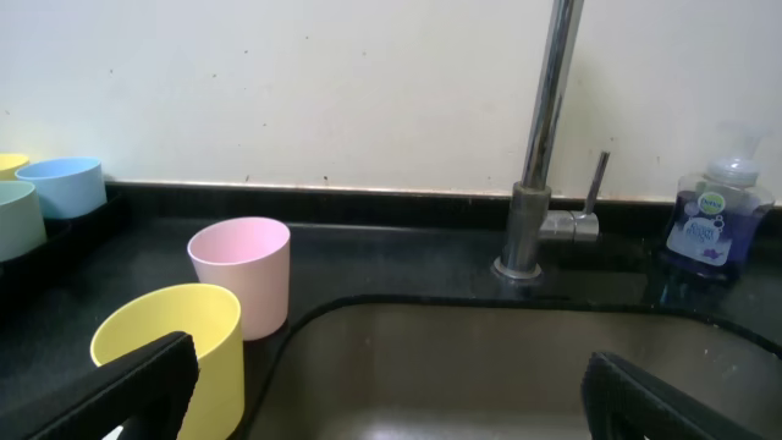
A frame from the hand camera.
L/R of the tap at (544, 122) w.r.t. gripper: right
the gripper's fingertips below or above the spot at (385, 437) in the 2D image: above
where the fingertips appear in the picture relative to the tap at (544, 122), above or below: below
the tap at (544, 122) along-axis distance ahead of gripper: 29.5 centimeters
